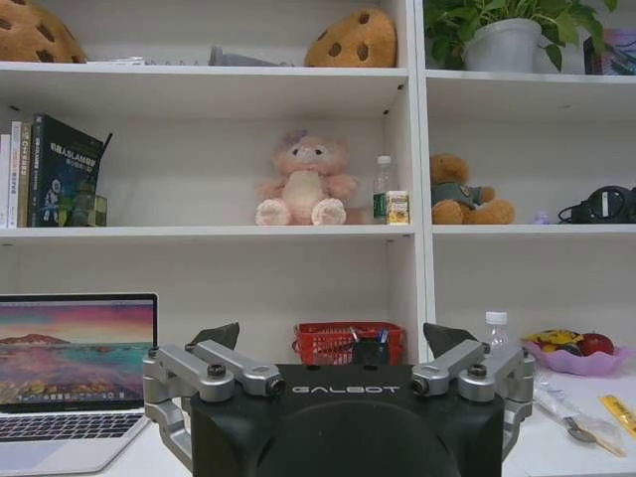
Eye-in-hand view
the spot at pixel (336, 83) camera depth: 875 mm
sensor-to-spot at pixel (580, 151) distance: 1122 mm
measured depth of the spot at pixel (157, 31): 1057 mm
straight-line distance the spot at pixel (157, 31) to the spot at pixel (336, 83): 558 mm
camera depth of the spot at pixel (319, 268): 1044 mm
